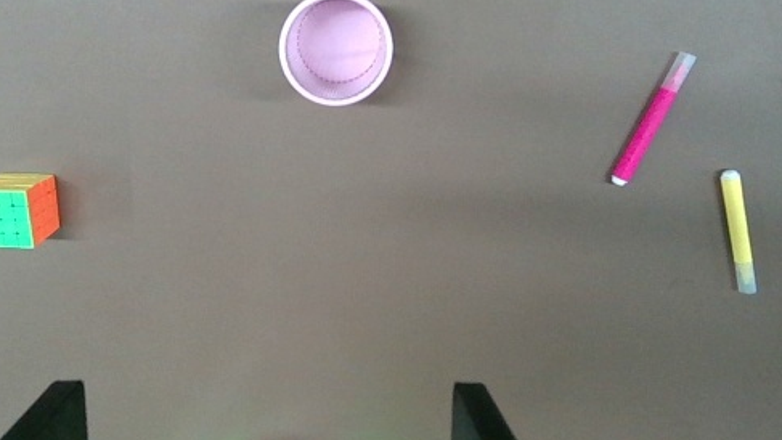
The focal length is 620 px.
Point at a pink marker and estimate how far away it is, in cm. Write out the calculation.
Pixel: (665, 95)
Opposite edges: (617, 183), (688, 54)
Size in pixels = sqrt((688 - 617)**2 + (183 - 54)**2) = 147 px
True size ~ 13.2 cm
Distance = focal length * true size / size in pixels = 620 * 13.2 / 147 = 55.7 cm
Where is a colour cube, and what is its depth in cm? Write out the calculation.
Pixel: (16, 215)
Opposite edges: (13, 174), (13, 248)
Size in pixels = 248 - 174 = 74 px
True size ~ 7.5 cm
Distance = focal length * true size / size in pixels = 620 * 7.5 / 74 = 62.8 cm
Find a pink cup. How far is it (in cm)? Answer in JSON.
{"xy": [338, 39], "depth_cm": 58.2}
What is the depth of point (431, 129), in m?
0.60
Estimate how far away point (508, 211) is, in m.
0.62
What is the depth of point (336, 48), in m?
0.58
